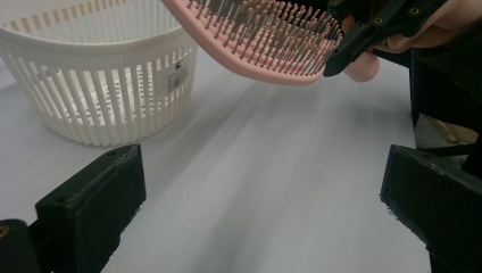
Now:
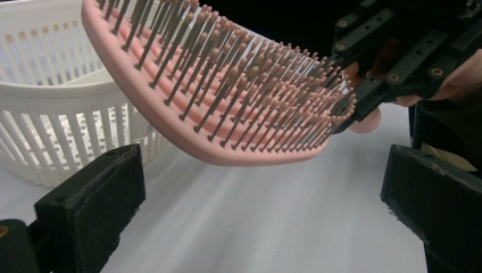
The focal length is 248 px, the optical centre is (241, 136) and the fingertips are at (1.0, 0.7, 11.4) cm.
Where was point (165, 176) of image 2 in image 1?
[184, 135]
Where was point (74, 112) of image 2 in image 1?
[110, 68]
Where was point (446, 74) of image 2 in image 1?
[423, 12]
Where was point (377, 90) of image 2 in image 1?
[366, 33]
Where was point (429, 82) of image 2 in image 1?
[408, 20]
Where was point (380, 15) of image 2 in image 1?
out of view
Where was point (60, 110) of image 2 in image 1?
[100, 66]
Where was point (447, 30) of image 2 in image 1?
out of view
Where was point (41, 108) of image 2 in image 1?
[85, 64]
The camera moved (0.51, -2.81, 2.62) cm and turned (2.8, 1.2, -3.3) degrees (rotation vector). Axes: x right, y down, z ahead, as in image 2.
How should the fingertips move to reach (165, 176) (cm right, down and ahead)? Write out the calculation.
Match in image 1: (184, 135)
Lens distortion: small
Without the rotation = (184, 135) rotated by (-2.8, -1.2, 3.3) degrees = (178, 144)
Disparity in y = 144 - 176 = -32 px
Pixels from centre = 144 - 136 = 8 px
Depth = (focal length · move down - pixels from centre · move ahead) / disparity = (248 · (-2.81) - 8 · 2.62) / (-32) = (-696.88 - 20.96) / (-32) = -717.84 / (-32) = 22.4 cm
Right of the camera = (x - centre x) · depth / focal length = (165 - 241) · 22.4 / 248 = -6.9 cm
Down from the camera = (y - centre y) · depth / focal length = (176 - 136) · 22.4 / 248 = 3.6 cm
From the fingertips = (right, down, depth) - fingertips = (-6.9, 3.6, 22.4) - (1.0, 0.7, 11.4) = (-7.9, 2.9, 11.0) cm
If I closed now, would that point be between the fingertips? no
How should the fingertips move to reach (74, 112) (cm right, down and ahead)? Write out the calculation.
Match in image 1: (110, 68)
Lens distortion: small
Without the rotation = (110, 68) rotated by (-2.8, -1.2, 3.3) degrees = (109, 73)
Disparity in y = 73 - 112 = -39 px
Pixels from centre = 73 - 136 = -63 px
Depth = (focal length · move down - pixels from centre · move ahead) / disparity = (248 · (-2.81) - (-63) · 2.62) / (-39) = (-696.88 - (-165.06)) / (-39) = -531.82 / (-39) = 13.6 cm
Right of the camera ≈ -9.3 cm
Down from the camera ≈ -1.4 cm
From the fingertips = (right, down, depth) - fingertips = (-9.3, -1.4, 13.6) - (1.0, 0.7, 11.4) = (-10.3, -2.1, 2.2) cm
If I closed now, would that point be between the fingertips? no
